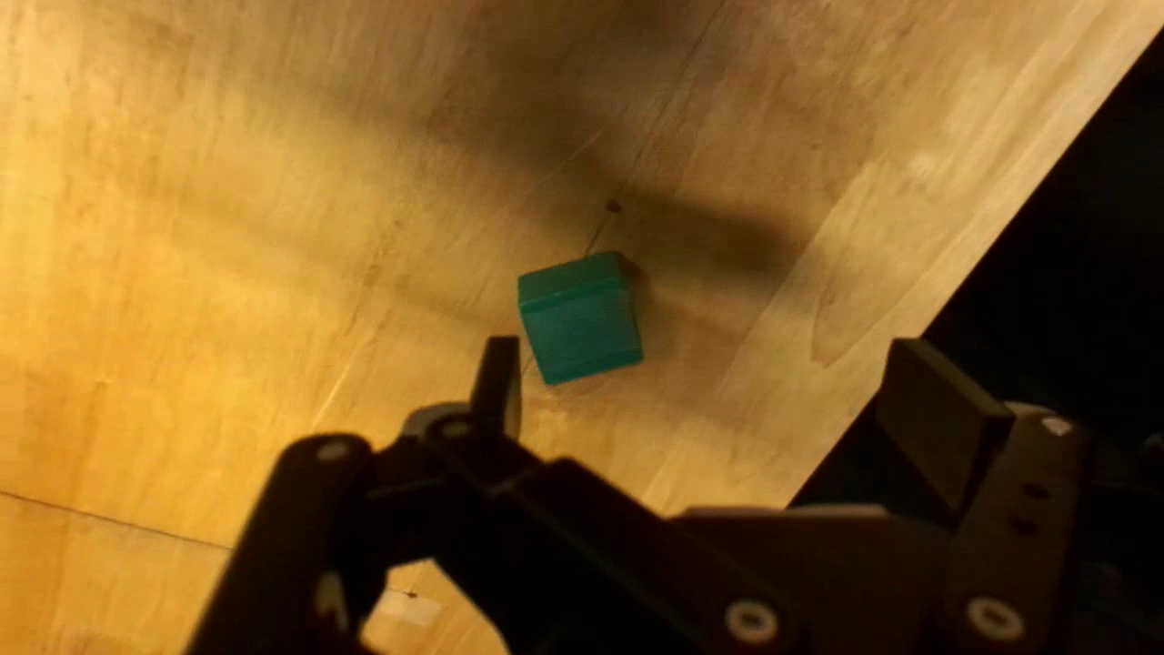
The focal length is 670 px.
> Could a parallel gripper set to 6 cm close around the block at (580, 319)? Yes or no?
yes
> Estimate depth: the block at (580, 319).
About 25.4 cm from the camera.
